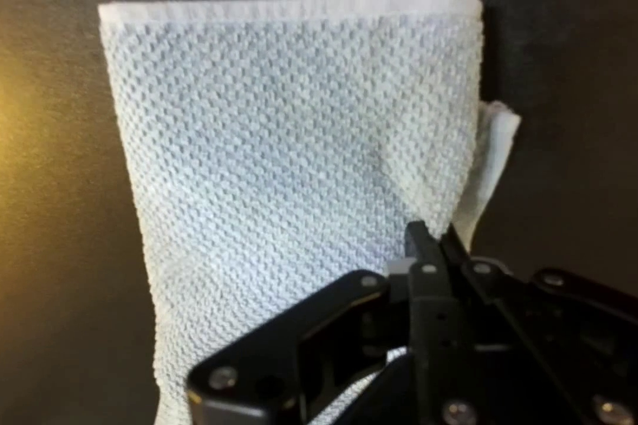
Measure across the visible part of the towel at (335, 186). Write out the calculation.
True span: about 15.0 cm
Endpoints: (138, 215), (504, 163)
Apparent span = sqrt((504 - 138)^2 + (215 - 163)^2) = 370 px
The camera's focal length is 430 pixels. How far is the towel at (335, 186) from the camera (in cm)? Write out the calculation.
Distance = focal length * true span / apparent span = 430 * 15.0 / 370 = 17.4 cm
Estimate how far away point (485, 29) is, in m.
0.161
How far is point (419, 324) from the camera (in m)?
0.096
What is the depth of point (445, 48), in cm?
15.0
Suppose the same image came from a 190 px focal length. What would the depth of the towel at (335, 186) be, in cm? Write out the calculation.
Distance = focal length * true span / apparent span = 190 * 15.0 / 370 = 7.7 cm
